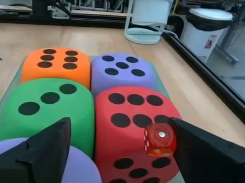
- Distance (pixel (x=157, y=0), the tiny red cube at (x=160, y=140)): 44 cm
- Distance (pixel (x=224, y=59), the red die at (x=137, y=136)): 276 cm
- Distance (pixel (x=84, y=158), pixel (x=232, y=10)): 276 cm
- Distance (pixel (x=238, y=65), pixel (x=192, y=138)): 275 cm
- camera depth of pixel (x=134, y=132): 15 cm
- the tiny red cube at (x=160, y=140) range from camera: 10 cm
